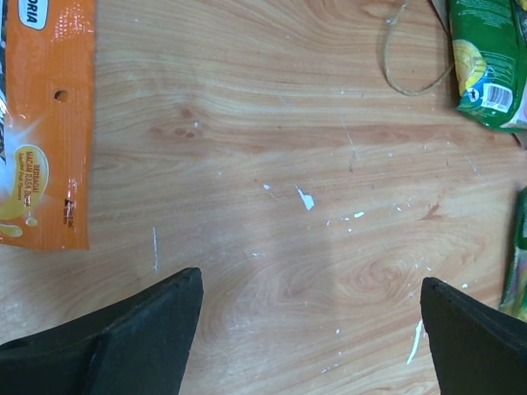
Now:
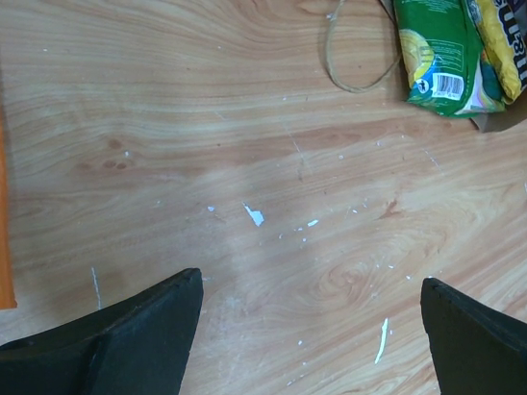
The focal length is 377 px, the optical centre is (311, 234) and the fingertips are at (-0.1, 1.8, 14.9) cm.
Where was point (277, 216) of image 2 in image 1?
[326, 203]
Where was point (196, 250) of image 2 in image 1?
[250, 225]
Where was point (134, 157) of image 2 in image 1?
[202, 128]
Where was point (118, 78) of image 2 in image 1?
[196, 53]
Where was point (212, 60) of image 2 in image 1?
[280, 47]
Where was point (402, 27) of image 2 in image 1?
[456, 37]
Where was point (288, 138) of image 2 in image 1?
[342, 130]
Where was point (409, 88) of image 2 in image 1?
[459, 96]
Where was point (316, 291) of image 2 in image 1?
[357, 282]
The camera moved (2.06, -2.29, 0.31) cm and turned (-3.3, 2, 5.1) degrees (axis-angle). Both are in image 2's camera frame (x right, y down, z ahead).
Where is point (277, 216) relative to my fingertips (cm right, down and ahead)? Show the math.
Same point in image 1: (326, 203)
Lens distortion: small
With the camera's turn undone = (326, 203) rotated by (3.3, -2, -5.1) degrees = (309, 180)
Shift in y = 180 − 216 = -36 px
Pixels from centre = 180 − 234 = -54 px
Depth = (focal length × move down − pixels from centre × move ahead) ÷ shift = (377 × (-2.29) − (-54) × 0.31) ÷ (-36) = (-863.33 − (-16.74)) ÷ (-36) = -846.59 ÷ (-36) = 23.5 cm
Right of the camera = (x − centre x) × depth ÷ focal length = (277 − 311) × 23.5 ÷ 377 = -2.1 cm
Down from the camera = (y − centre y) × depth ÷ focal length = (216 − 234) × 23.5 ÷ 377 = -1.1 cm
From the fingertips = (right, down, depth) − fingertips = (-2.1, -1.1, 23.5) − (-0.1, 1.8, 14.9) = (-2.0, -2.9, 8.6) cm
Would closing now pinch that exact spot? no
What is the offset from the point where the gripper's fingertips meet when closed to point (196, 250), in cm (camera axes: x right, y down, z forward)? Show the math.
Same point in image 1: (250, 225)
Lens distortion: small
With the camera's turn undone = (250, 225) rotated by (3.3, -2, -5.1) degrees = (235, 209)
Shift in y = 209 − 250 = -41 px
Pixels from centre = 209 − 234 = -25 px
Depth = (focal length × move down − pixels from centre × move ahead) ÷ shift = (377 × (-2.29) − (-25) × 0.31) ÷ (-41) = (-863.33 − (-7.75)) ÷ (-41) = -855.58 ÷ (-41) = 20.9 cm
Right of the camera = (x − centre x) × depth ÷ focal length = (196 − 311) × 20.9 ÷ 377 = -6.4 cm
Down from the camera = (y − centre y) × depth ÷ focal length = (250 − 234) × 20.9 ÷ 377 = 0.9 cm
From the fingertips = (right, down, depth) − fingertips = (-6.4, 0.9, 20.9) − (-0.1, 1.8, 14.9) = (-6.3, -0.9, 6.0) cm
Would closing now pinch that exact spot? no
